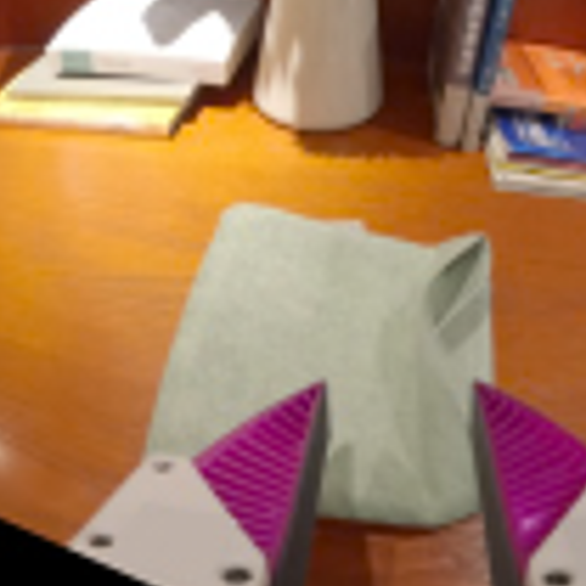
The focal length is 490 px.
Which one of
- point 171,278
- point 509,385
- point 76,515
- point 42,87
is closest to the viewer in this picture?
point 76,515

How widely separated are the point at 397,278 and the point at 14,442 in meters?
0.274

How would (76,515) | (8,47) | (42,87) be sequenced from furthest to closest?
1. (8,47)
2. (42,87)
3. (76,515)

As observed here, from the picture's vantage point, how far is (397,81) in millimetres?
510

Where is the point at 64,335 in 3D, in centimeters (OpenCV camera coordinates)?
(-15.7, 3.5, 31.0)

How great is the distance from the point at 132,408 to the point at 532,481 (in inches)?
9.27

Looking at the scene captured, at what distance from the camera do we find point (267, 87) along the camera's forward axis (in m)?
0.439

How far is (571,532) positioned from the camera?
77mm

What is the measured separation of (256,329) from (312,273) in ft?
0.181

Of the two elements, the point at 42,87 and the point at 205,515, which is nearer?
the point at 205,515

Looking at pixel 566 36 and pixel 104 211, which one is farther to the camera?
pixel 566 36

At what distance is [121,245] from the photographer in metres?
0.361

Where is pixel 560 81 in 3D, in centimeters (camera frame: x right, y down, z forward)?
(27.1, -21.2, 41.7)

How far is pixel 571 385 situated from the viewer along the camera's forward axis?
0.891ft

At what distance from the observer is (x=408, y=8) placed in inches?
18.80

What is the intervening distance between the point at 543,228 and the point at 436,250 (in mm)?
114

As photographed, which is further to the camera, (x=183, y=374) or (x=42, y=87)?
(x=42, y=87)

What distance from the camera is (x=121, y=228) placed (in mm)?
372

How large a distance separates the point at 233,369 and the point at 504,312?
0.592ft

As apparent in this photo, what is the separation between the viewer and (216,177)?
0.408 m

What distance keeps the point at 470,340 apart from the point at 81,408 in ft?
0.788

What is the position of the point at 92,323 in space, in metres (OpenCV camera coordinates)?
(-0.137, 0.026, 0.317)

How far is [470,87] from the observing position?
0.382 m
